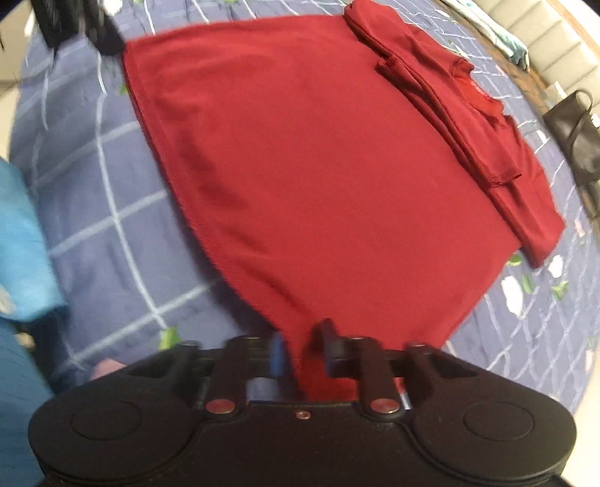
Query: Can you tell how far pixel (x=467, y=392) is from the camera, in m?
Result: Around 0.056 meters.
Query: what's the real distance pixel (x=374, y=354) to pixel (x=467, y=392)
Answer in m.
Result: It comes to 0.034 meters.
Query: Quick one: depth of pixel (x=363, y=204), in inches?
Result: Approximately 8.0 inches.
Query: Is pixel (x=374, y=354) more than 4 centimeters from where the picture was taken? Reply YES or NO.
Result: YES.
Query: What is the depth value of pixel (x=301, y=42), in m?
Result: The depth is 0.248 meters.
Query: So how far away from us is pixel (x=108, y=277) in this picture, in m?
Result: Approximately 0.145 meters.
